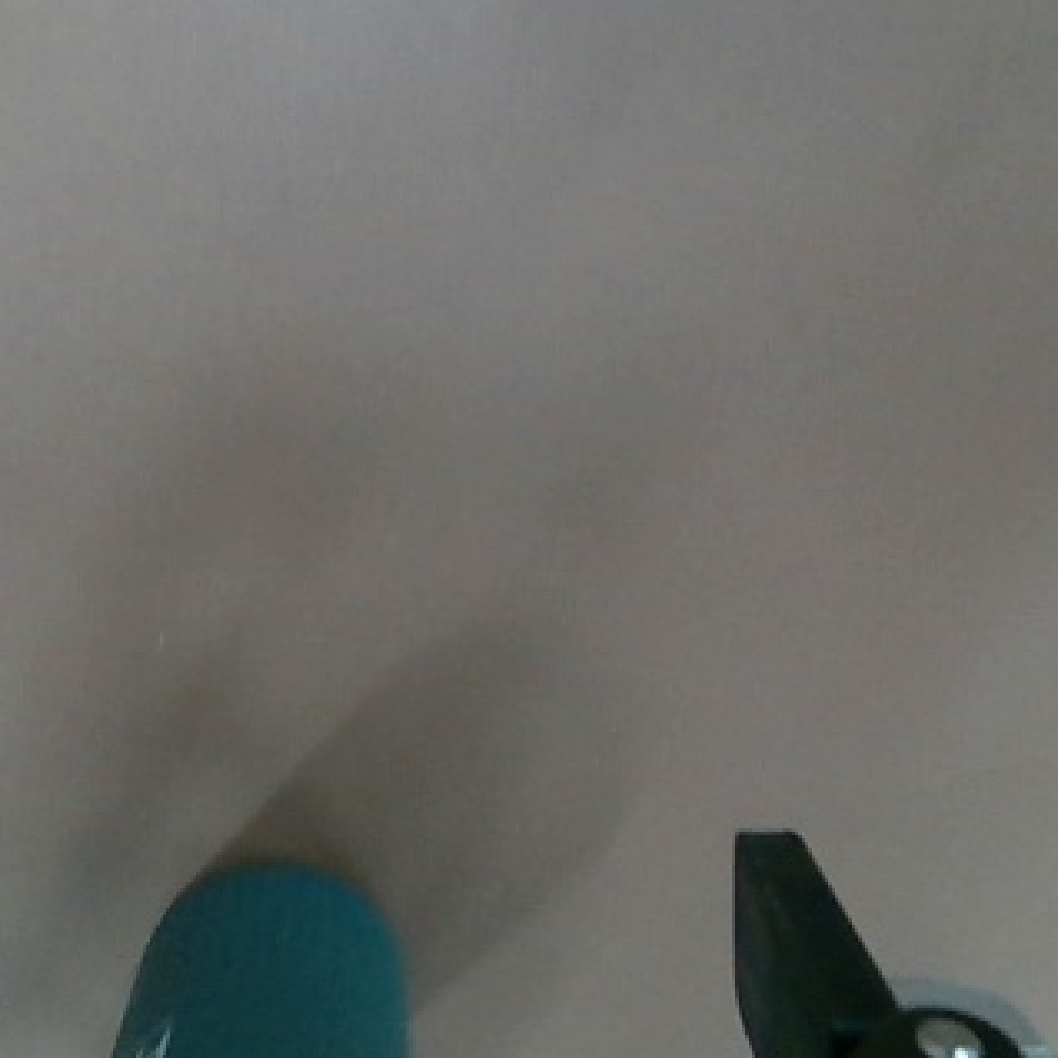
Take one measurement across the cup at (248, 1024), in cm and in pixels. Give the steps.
Actual size ≈ 6.7 cm
Edges: (121, 1024), (404, 1024)
Size in pixels = 404 - 121 = 283 px
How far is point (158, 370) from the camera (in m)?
0.336
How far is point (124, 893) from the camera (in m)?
0.361
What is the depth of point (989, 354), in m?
0.351
